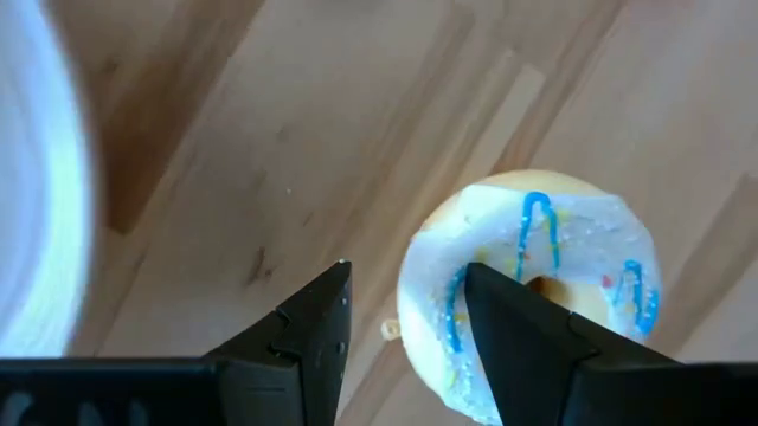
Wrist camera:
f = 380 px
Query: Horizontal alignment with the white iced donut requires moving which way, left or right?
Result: right
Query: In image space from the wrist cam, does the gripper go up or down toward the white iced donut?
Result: up
